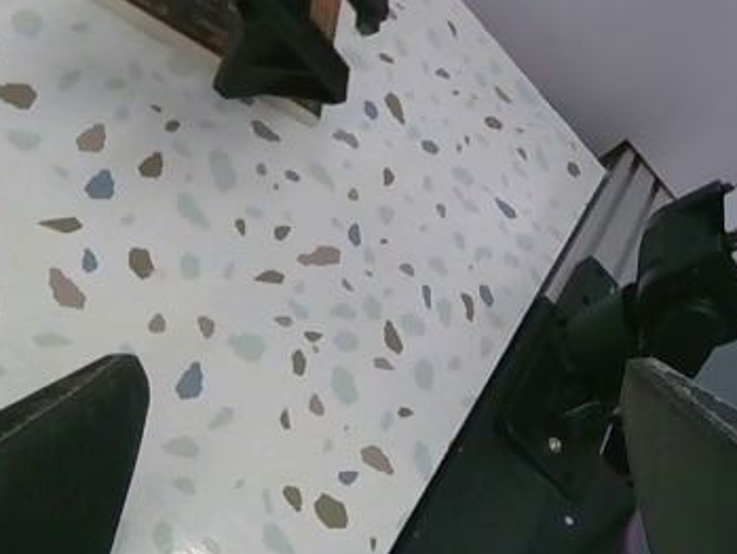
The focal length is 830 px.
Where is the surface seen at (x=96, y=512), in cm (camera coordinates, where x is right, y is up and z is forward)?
(-4.2, -3.6, 13.1)

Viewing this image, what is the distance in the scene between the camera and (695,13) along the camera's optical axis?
67.0cm

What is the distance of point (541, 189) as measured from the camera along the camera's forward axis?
2.091 feet

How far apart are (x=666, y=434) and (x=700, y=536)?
18 millimetres

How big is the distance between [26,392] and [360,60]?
1.097 feet

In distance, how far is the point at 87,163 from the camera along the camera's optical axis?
1.301ft

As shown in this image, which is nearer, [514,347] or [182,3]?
[182,3]

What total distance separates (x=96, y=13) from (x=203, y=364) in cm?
20.2

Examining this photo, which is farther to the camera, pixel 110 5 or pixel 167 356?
pixel 110 5

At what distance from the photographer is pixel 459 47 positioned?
66.2cm

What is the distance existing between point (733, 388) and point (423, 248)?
1.075 feet

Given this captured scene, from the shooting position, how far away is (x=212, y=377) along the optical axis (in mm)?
384

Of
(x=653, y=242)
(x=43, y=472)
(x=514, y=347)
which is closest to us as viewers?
(x=43, y=472)

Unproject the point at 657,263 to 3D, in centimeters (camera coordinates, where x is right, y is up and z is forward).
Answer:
(16.5, 0.8, 46.0)

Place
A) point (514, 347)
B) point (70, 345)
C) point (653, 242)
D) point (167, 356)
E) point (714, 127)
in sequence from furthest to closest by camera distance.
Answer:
point (714, 127), point (514, 347), point (653, 242), point (167, 356), point (70, 345)

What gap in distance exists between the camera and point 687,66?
0.695 m

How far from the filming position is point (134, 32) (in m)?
0.453

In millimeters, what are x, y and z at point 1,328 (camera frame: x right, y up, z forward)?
(-145, -20, 336)

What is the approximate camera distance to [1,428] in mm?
110

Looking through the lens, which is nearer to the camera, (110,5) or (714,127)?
(110,5)

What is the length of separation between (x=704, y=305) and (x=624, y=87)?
1.157 ft

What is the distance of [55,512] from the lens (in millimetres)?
116

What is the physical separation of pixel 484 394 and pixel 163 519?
215 millimetres
